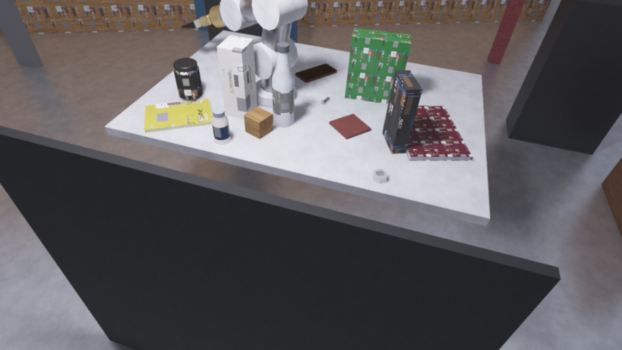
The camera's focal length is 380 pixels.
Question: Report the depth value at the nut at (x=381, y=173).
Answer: Close to 0.948m.

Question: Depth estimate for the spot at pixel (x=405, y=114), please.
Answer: 0.938m from the camera.

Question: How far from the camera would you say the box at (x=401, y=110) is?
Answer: It's about 0.929m away.

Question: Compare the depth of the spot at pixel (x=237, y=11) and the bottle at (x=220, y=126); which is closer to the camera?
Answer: It looks like the bottle at (x=220, y=126) is nearer.

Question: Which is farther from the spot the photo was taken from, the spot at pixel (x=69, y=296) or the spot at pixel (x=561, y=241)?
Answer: The spot at pixel (x=561, y=241) sits farther back.

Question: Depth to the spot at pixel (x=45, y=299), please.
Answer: Somewhere near 1.425m.

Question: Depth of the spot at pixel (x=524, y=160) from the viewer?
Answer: It's roughly 2.166m from the lens.

